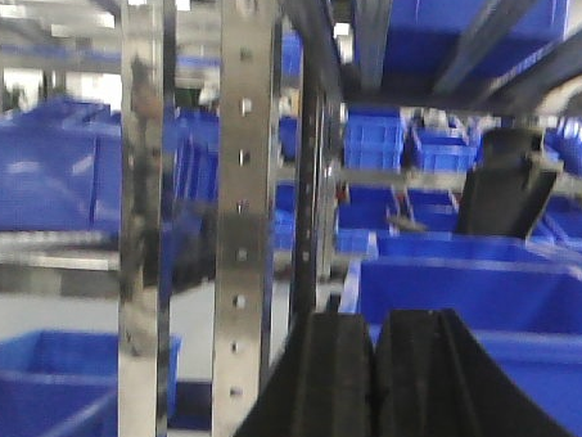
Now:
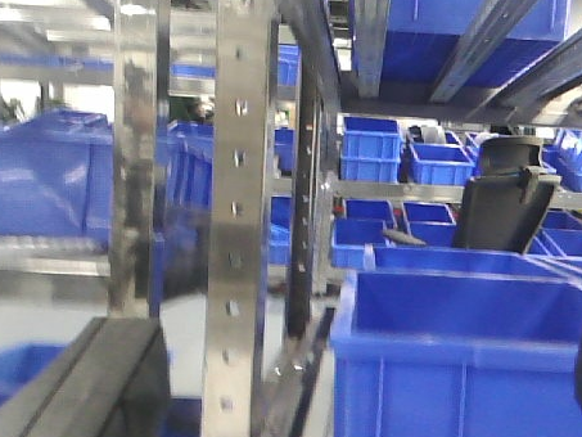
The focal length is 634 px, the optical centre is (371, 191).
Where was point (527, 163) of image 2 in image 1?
[528, 153]
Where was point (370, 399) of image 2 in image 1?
hidden
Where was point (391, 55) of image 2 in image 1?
[393, 49]
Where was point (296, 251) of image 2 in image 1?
[300, 240]
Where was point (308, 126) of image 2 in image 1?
[311, 119]
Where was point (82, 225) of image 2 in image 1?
[90, 216]
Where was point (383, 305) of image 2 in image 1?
[386, 294]
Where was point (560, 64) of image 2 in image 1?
[560, 57]
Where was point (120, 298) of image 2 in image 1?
[130, 288]
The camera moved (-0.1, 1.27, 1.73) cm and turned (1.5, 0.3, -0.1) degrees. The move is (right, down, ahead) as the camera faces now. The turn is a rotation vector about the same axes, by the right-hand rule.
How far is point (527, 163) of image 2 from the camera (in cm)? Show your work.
Match in image 1: (528, 153)
Lens distortion: small
With the camera's turn undone = (528, 153) rotated by (-1.5, -0.3, 0.1) degrees = (524, 170)
Disparity in y = 170 - 163 = 7 px, too small to triangulate
Estimated depth ≈ 237.1 cm
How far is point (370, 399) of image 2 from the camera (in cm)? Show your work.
Match in image 1: hidden, so can't triangulate
Estimated depth ≈ 51.8 cm
